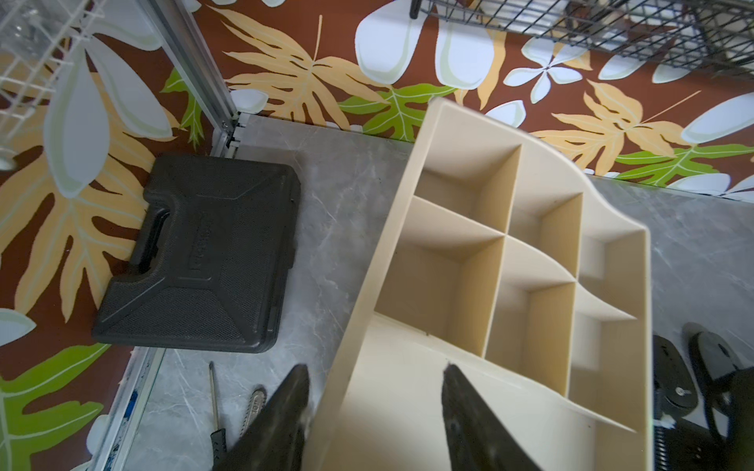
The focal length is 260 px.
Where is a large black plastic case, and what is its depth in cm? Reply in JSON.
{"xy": [197, 295], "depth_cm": 30.4}
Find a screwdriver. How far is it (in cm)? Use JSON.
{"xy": [218, 435], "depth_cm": 30.2}
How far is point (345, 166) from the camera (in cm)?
45.1
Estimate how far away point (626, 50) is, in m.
0.317
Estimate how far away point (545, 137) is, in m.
0.458
